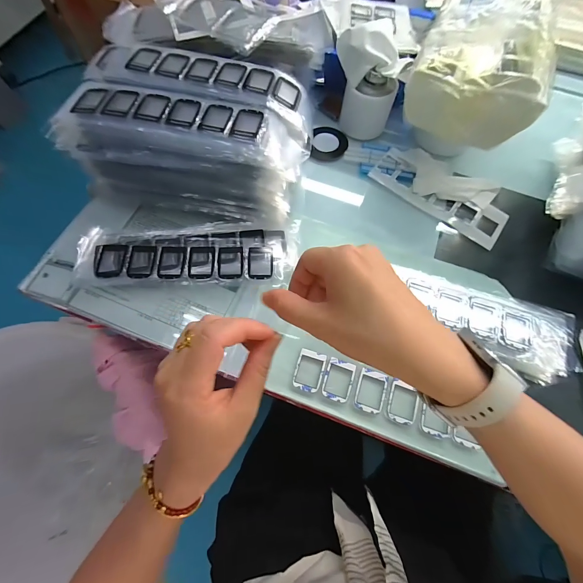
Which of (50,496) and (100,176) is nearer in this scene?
(100,176)

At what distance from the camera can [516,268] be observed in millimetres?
513

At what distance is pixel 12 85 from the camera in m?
1.717

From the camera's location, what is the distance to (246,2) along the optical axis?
46.4 cm

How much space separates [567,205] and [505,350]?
0.270 meters

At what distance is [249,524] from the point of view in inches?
18.72

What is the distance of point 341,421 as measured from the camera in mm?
361

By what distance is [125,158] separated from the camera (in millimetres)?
377

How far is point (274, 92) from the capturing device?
39.2 cm

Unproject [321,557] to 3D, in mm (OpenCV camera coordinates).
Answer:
(33, 296, 322)

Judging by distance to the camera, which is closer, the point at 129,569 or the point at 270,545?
the point at 129,569

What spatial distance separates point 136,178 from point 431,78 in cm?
43.6

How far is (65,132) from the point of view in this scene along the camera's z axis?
378mm

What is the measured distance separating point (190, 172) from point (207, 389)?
1.068 feet

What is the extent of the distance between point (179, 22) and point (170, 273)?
0.389 metres

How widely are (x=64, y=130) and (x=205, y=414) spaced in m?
0.428

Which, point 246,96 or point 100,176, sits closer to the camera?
point 246,96

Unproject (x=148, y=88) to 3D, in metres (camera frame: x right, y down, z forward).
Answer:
(-0.192, -0.271, 0.385)

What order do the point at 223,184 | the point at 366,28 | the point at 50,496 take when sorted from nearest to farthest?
the point at 223,184 < the point at 366,28 < the point at 50,496

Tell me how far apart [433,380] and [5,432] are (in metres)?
0.968

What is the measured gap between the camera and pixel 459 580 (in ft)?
1.298

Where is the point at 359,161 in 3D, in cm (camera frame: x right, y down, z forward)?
(12.2, -23.5, 52.0)

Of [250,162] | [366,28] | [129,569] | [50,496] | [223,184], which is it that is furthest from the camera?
[50,496]
